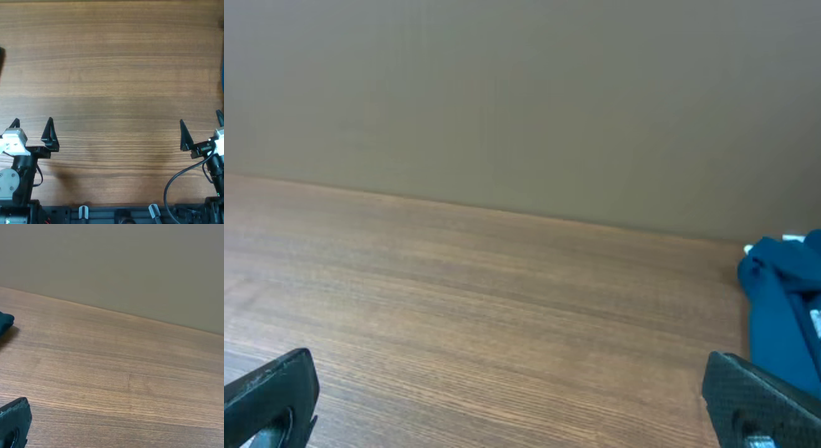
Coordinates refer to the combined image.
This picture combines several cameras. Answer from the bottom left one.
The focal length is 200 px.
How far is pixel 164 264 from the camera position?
54.4 centimetres

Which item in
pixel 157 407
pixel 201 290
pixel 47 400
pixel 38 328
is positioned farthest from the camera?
pixel 201 290

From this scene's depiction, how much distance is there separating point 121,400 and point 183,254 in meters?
0.422

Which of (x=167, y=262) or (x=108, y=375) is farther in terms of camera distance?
(x=167, y=262)

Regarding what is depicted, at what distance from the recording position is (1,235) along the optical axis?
517 mm

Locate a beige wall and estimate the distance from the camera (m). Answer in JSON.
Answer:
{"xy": [129, 261], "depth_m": 0.542}

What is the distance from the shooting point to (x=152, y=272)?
0.556m

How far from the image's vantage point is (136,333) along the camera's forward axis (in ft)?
1.732

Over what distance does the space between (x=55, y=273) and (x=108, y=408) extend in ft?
1.340

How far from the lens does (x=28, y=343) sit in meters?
0.398

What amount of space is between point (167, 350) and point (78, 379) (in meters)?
0.246

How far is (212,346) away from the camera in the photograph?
570 mm

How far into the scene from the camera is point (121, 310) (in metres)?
0.623

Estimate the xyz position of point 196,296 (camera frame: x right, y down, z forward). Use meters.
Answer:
(0.259, -0.119, 0.594)

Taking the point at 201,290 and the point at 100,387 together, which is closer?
the point at 100,387

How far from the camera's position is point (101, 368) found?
0.382 metres

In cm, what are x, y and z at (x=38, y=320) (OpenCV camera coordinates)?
(-16.5, -3.5, 47.6)

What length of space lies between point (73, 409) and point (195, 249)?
49.2cm
